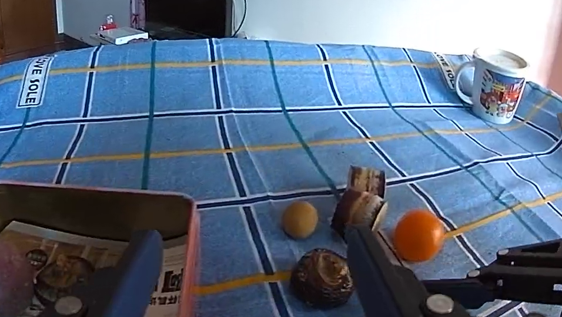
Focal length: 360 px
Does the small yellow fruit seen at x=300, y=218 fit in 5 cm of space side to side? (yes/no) Yes.
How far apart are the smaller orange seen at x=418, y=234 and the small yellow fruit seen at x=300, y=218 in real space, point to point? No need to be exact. 8 cm.
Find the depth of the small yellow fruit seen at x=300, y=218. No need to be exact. 24 cm.
